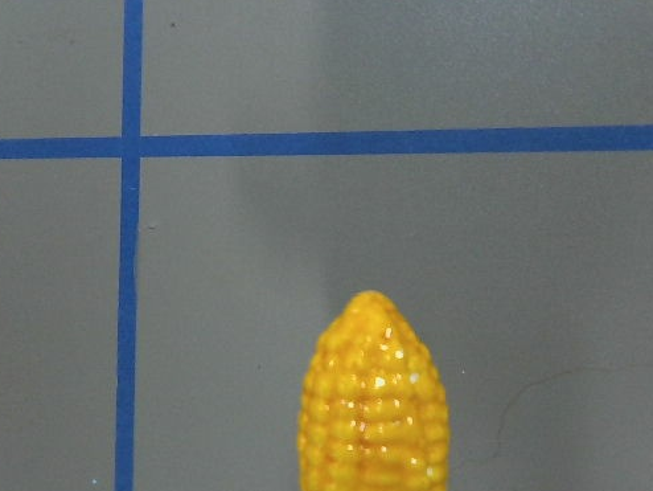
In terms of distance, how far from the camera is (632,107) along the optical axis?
0.806 feet

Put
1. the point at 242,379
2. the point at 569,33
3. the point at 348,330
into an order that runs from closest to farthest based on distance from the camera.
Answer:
the point at 348,330, the point at 569,33, the point at 242,379

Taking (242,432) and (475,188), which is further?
(242,432)

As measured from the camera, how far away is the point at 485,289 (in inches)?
10.26

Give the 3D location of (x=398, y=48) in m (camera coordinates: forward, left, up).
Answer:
(0.264, -0.031, 0.086)

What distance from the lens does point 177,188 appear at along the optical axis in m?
0.289

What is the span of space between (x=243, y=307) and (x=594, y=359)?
15.3cm

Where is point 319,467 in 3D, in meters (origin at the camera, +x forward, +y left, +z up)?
(0.141, 0.002, -0.051)

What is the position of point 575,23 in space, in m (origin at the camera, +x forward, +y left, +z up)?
(0.249, -0.102, 0.091)

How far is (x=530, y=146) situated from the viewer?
10.02 inches

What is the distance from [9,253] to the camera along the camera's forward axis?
0.311 meters

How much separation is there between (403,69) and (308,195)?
69 millimetres

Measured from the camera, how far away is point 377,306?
150mm

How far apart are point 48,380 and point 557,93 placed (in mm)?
276

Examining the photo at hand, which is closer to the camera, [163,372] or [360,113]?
[360,113]

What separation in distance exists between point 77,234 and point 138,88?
3.10 inches

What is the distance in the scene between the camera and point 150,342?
0.295 metres

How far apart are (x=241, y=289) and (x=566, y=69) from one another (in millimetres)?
170

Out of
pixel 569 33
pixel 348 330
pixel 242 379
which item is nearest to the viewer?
pixel 348 330

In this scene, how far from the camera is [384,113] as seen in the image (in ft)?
0.875

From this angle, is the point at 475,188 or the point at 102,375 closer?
the point at 475,188

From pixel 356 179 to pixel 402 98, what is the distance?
0.040m

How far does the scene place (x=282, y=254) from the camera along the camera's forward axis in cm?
27.9
